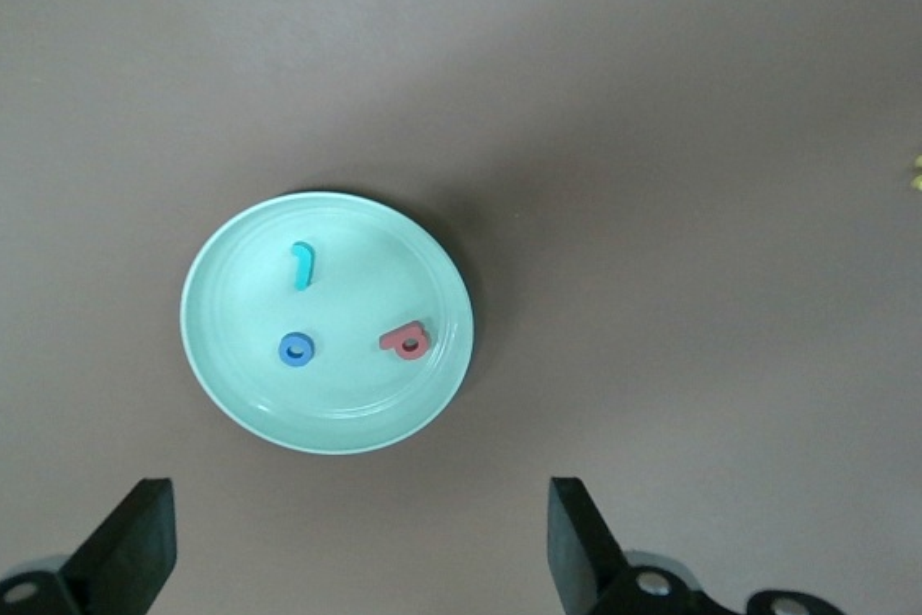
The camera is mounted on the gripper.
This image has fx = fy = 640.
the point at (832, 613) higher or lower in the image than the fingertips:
lower
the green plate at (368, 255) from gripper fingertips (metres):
0.27
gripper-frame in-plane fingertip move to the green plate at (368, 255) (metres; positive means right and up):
-0.01, 0.04
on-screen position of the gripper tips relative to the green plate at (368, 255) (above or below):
below
